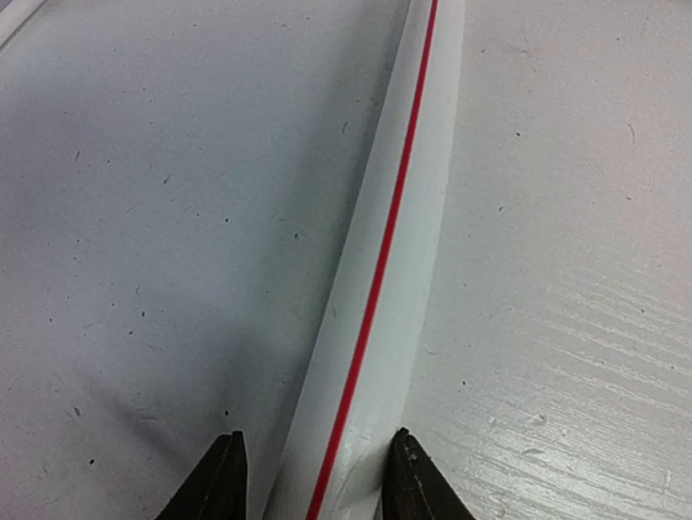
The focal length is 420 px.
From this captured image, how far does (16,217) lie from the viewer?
157 millimetres

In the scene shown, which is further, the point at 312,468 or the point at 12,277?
the point at 12,277

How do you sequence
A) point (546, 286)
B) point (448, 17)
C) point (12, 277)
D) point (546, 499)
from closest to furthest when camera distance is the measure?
point (546, 499), point (546, 286), point (12, 277), point (448, 17)

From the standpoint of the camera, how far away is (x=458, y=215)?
0.131 m

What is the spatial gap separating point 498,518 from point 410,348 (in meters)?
0.054

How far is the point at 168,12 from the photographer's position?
218 mm

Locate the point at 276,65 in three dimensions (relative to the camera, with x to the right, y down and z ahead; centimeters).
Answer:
(-3.1, -8.8, 17.5)

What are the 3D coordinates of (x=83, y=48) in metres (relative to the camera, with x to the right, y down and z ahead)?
(-0.176, -0.142, 0.219)

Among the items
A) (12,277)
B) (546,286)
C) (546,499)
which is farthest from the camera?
(12,277)

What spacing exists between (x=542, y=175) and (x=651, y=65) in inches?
4.11

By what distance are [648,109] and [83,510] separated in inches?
10.33

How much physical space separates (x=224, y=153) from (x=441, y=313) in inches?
3.97

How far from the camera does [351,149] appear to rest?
0.148 m

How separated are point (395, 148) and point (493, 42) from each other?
8.1cm

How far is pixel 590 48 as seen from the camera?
160 mm

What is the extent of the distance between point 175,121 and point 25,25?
299mm

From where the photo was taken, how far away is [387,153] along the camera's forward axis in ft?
0.472

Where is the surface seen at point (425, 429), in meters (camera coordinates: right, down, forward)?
(0.022, 0.045, 0.105)

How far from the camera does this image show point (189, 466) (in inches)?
4.19

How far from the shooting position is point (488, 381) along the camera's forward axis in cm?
10.9

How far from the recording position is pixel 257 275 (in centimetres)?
13.1

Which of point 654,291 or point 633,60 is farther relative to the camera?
point 633,60
